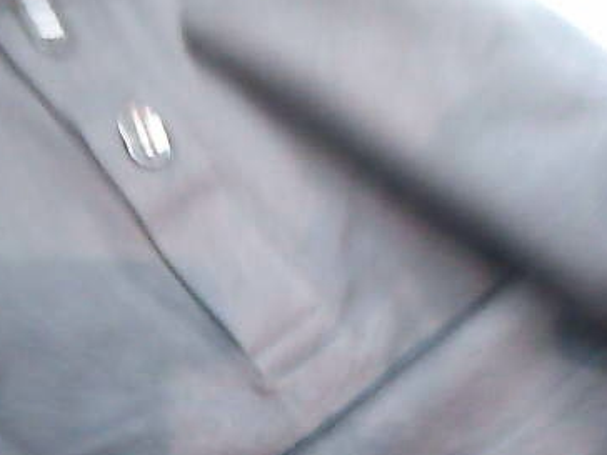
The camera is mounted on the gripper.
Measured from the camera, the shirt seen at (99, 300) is 17.3 cm away.
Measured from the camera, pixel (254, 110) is 21.3 cm away.
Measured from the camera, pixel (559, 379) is 21.0 cm away.
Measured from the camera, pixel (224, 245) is 19.0 cm away.
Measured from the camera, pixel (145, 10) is 21.4 cm away.
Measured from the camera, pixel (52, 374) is 16.2 cm away.
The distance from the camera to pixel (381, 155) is 22.3 cm.
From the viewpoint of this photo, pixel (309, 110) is 22.1 cm away.
